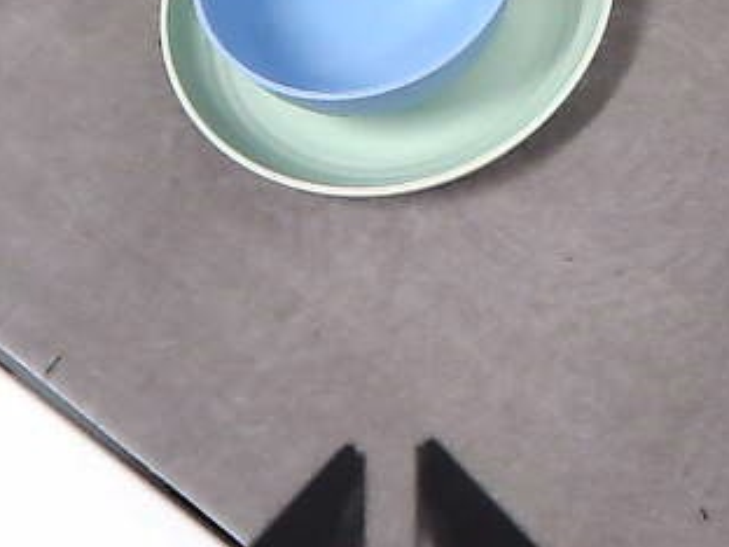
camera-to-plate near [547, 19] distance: 44.3 centimetres
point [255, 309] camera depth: 43.7 centimetres
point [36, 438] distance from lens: 43.9 centimetres
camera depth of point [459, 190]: 43.5 centimetres
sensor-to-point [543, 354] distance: 40.5 centimetres
